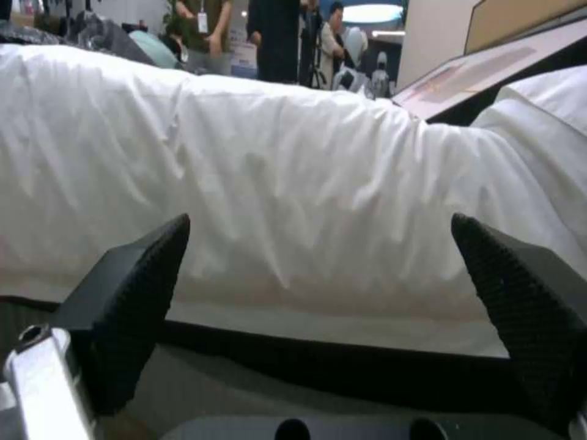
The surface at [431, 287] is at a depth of 0.343 metres.
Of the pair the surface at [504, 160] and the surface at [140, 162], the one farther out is the surface at [140, 162].
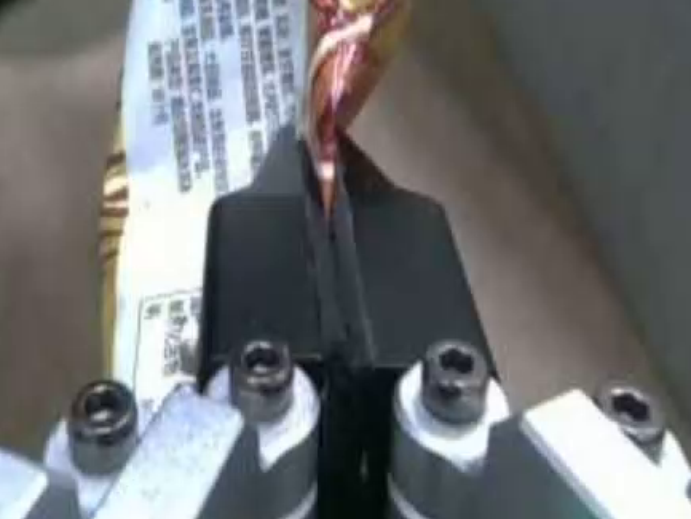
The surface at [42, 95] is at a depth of 0.562 metres.
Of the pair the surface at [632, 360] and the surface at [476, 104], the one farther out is the surface at [476, 104].
